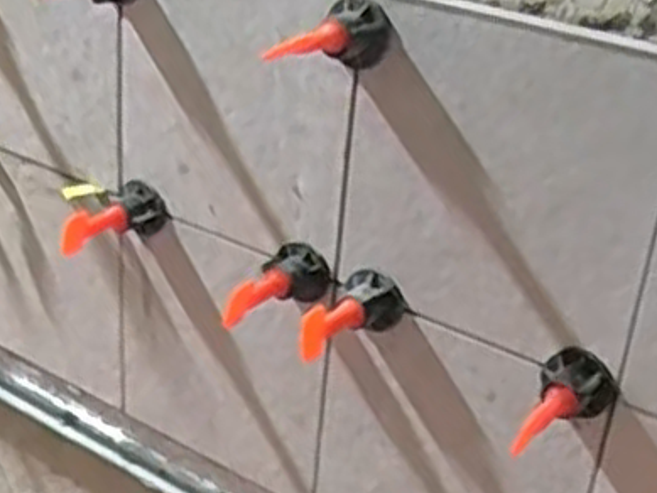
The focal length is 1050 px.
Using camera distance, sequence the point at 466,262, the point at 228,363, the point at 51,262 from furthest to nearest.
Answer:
the point at 51,262 → the point at 228,363 → the point at 466,262

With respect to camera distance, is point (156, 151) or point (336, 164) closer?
point (336, 164)

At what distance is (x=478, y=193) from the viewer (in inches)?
18.26

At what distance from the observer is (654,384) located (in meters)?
0.438

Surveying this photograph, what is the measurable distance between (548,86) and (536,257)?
0.248ft

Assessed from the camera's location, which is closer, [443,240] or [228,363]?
[443,240]

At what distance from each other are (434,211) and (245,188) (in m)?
0.113

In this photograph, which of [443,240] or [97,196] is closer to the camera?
[443,240]

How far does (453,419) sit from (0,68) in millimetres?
344

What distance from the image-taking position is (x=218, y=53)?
20.59 inches

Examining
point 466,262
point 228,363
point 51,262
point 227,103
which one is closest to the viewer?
point 466,262

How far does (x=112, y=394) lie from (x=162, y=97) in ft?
0.685

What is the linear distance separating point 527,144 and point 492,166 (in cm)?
2.0

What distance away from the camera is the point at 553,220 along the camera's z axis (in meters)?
0.446

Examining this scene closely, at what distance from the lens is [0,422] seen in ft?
2.583

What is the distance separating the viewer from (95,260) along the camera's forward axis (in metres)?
0.632

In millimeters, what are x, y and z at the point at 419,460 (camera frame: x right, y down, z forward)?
(47, 109, 532)

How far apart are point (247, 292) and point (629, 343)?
17.8 centimetres

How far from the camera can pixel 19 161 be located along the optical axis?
0.642 m

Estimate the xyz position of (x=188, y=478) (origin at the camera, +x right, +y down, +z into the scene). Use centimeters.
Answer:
(-9.1, 15.1, 67.5)

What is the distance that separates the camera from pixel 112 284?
0.633 metres

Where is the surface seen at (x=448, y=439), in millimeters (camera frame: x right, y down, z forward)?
(59, 96, 515)

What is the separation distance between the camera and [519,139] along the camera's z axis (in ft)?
1.453
